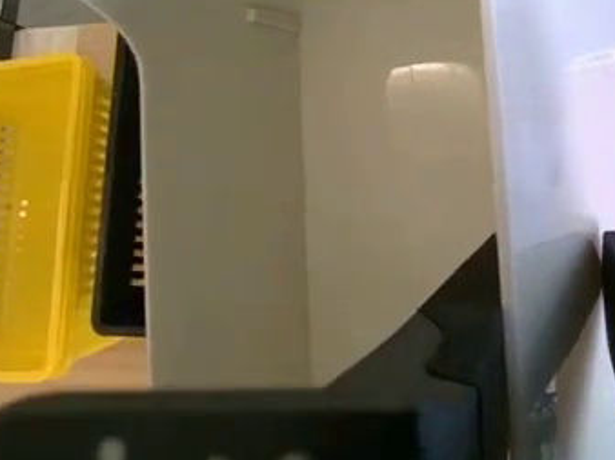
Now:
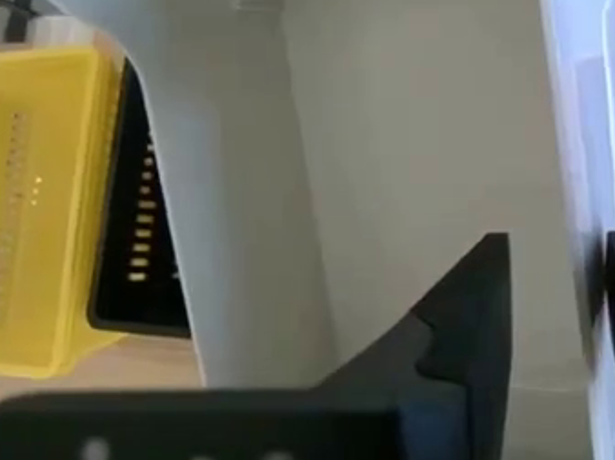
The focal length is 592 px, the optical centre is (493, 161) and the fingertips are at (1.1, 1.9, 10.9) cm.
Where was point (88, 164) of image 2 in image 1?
[75, 171]
